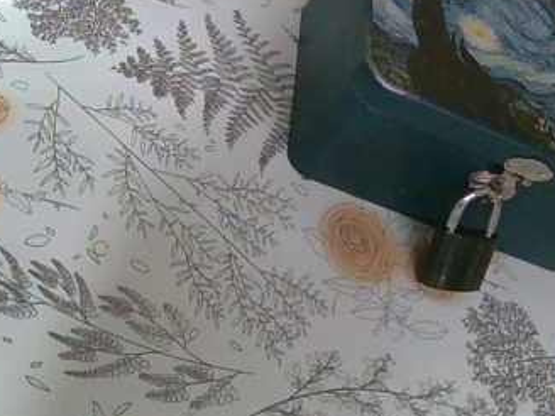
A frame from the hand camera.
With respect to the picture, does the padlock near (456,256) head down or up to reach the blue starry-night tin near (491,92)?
Up.
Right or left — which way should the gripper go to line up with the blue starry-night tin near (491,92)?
Right.
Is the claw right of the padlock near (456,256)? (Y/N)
N.
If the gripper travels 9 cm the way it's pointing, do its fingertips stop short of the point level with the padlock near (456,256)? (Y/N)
Y.
